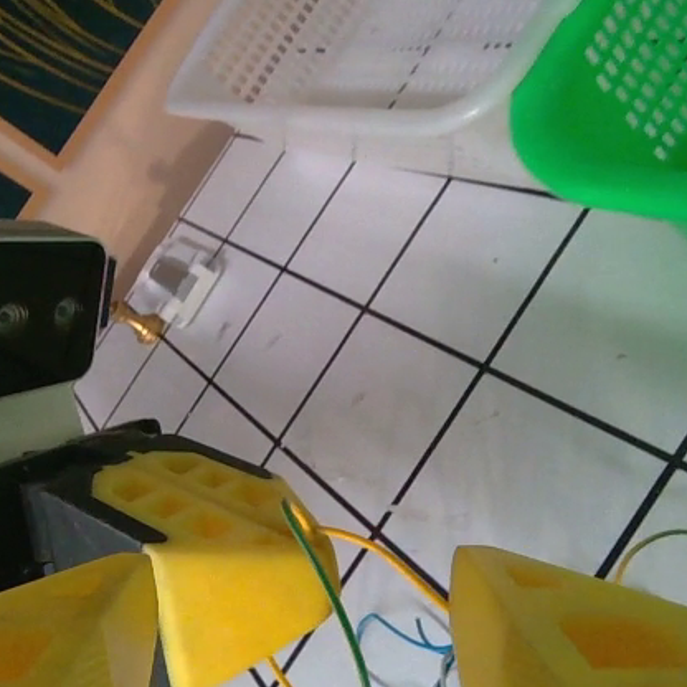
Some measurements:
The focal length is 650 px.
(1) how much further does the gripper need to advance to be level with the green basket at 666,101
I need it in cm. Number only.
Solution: 23.7
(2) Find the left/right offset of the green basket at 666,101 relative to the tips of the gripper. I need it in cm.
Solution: 16.6 right
